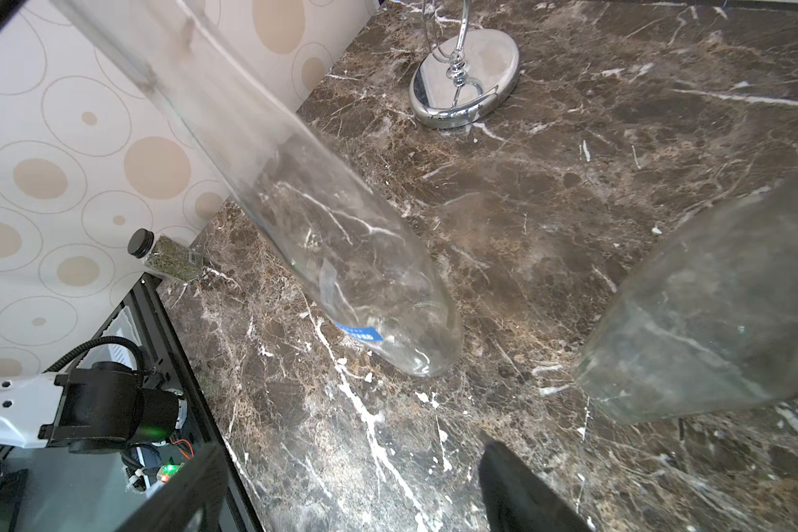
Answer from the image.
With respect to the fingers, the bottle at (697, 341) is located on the right.
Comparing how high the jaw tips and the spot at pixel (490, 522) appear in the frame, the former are higher.
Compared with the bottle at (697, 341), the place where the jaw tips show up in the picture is lower.
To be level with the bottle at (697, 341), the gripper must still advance 26 millimeters.
